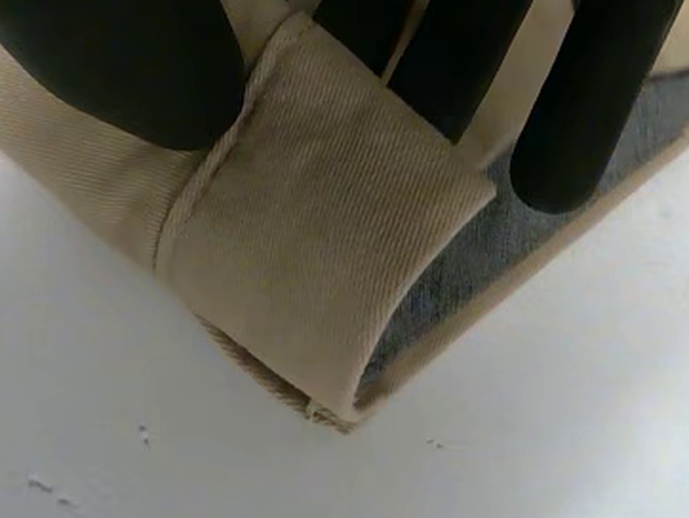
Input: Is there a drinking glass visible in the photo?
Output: No, there is no drinking glass visible in the photo.
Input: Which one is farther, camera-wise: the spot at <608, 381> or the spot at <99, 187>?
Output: the spot at <608, 381>
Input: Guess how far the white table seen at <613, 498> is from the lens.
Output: 6 in
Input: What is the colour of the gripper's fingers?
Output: Black
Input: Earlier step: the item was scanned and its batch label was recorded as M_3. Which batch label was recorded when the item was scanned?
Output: M_3
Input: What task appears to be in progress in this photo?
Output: The gripper appears to be handling or folding a piece of tan cloth.
